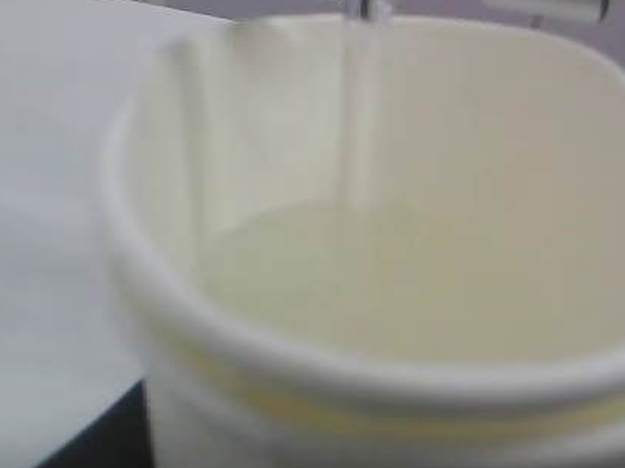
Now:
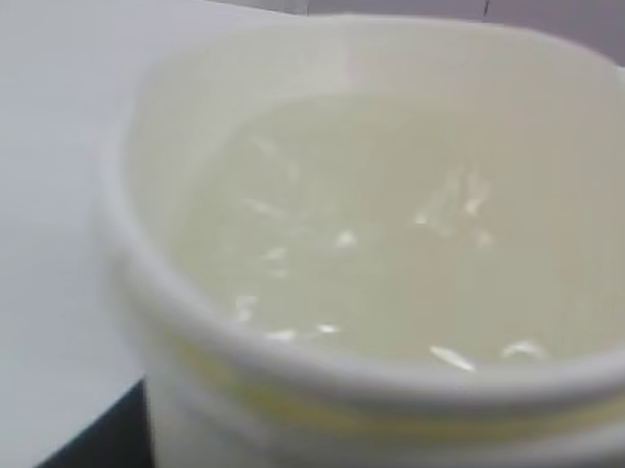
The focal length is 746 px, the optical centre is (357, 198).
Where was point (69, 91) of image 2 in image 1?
out of view
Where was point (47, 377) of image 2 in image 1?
out of view
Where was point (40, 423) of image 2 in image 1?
out of view
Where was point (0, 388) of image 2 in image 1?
out of view
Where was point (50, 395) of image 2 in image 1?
out of view
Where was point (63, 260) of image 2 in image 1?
out of view
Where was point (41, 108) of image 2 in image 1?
out of view
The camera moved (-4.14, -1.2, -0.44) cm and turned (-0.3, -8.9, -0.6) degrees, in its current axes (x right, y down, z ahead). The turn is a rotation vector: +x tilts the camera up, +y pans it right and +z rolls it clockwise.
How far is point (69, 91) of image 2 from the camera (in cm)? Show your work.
Same point in image 1: out of view, so can't triangulate
Estimated depth ≈ 38.6 cm
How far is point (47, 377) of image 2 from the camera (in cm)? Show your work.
Same point in image 1: out of view, so can't triangulate
Estimated depth ≈ 22.2 cm
